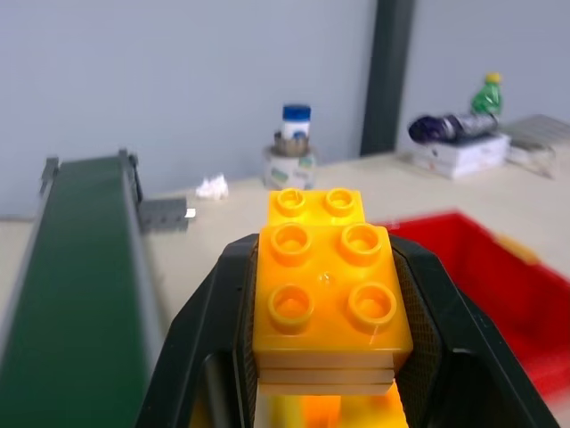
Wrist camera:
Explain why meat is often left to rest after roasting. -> Resting lets the juices settle back through the meat, so less is lost when it is carved.
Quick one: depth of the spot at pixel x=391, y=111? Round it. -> 99 centimeters
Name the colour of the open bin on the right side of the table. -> Red
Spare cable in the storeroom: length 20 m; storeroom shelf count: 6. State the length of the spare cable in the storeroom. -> 20 m
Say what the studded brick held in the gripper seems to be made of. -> Plastic
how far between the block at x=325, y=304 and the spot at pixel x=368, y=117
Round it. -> 105 centimeters
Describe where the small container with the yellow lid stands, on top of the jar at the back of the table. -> The small container on top of the jar has a blue lid, not a yellow one, and it stands near the back of the table by the wall.
